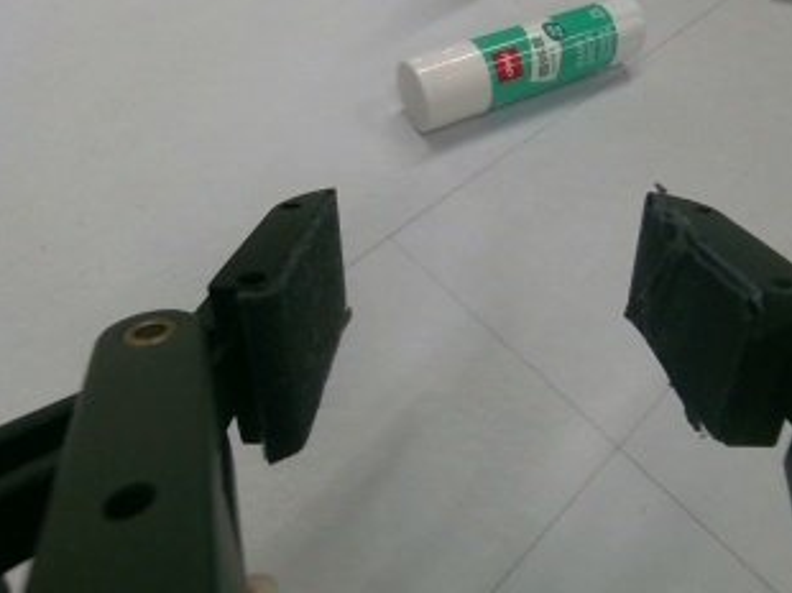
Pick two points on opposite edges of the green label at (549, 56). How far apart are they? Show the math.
Actual size ~ 2.3 cm
Edges: (538, 23), (559, 86)
Size in pixels = sqrt((559 - 538)**2 + (86 - 23)**2) = 66 px
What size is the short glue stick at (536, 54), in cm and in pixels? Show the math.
Actual size ~ 9.8 cm
Edges: (401, 101), (643, 18)
Size in pixels = sqrt((643 - 401)**2 + (101 - 18)**2) = 256 px
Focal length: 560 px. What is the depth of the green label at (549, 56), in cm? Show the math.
Distance from the camera = focal length * actual size / size in pixels = 560 * 2.3 / 66 = 19.5 cm
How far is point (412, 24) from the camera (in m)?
0.24
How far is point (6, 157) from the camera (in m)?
0.19
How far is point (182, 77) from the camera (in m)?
0.21
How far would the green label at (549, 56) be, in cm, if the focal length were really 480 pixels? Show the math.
Distance from the camera = focal length * actual size / size in pixels = 480 * 2.3 / 66 = 16.7 cm
